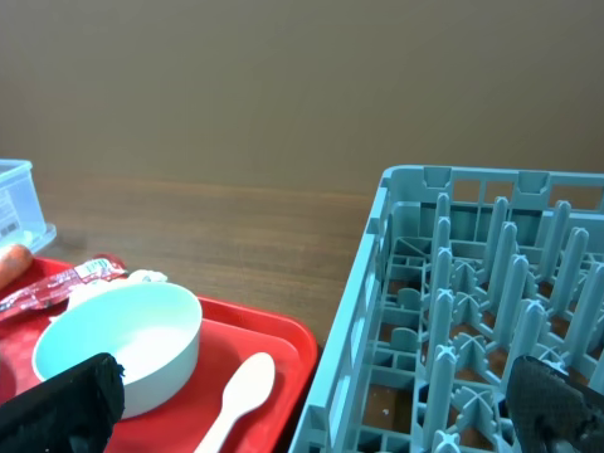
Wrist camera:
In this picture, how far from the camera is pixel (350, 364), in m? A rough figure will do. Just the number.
0.24
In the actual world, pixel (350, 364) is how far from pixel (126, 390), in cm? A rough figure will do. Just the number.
15
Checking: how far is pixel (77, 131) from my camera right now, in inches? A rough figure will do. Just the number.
30
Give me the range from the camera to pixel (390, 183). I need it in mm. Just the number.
414
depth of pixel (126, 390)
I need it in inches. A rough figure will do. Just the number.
11
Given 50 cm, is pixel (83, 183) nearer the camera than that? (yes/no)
No.
